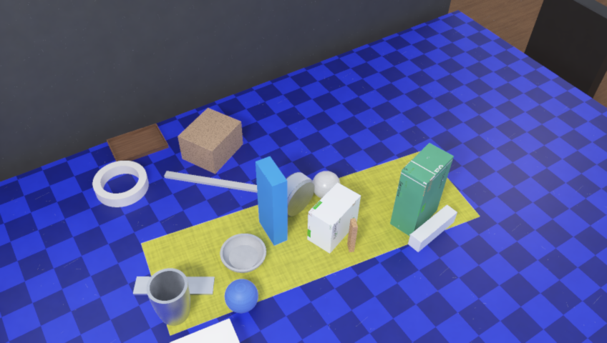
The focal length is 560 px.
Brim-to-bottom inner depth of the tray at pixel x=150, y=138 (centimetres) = 0.8cm
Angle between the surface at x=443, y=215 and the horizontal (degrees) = 0 deg
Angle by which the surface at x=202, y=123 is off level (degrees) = 0 deg
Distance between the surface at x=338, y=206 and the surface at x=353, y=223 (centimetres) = 4.3cm
